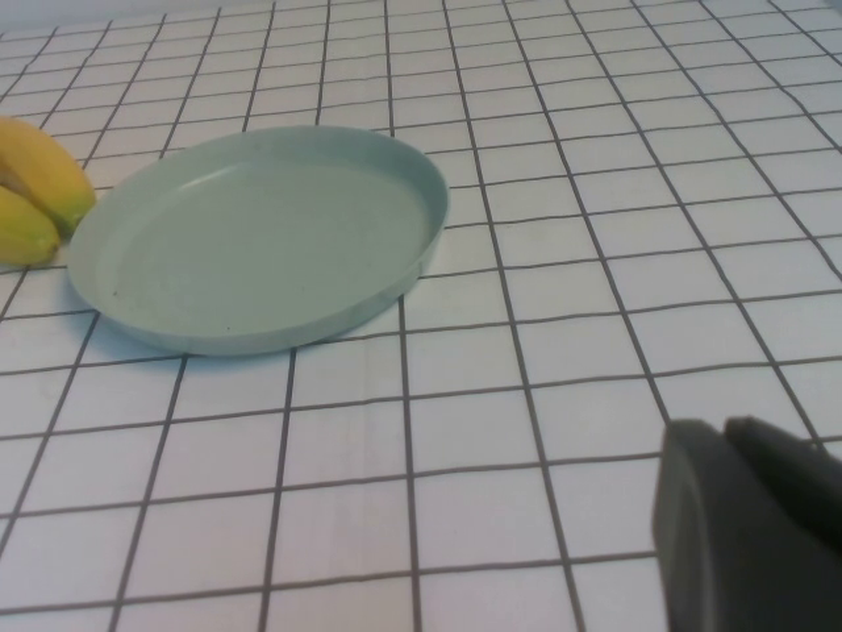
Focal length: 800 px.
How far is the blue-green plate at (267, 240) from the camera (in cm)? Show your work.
Physical span ≈ 19.4 cm
Opposite edges: (69, 273), (446, 211)
Apparent span = √((446 - 69)² + (273 - 211)²) = 382 px
Depth = focal length · physical span / apparent span = 800 · 19.4 / 382 = 40.6 cm
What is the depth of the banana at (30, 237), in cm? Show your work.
Physical span ≈ 3.3 cm
Opposite edges: (30, 203), (30, 263)
Apparent span = 263 - 203 = 60 px
Depth = focal length · physical span / apparent span = 800 · 3.3 / 60 = 44.0 cm
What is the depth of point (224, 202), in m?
0.474
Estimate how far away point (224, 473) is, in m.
0.316
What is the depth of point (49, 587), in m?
0.282
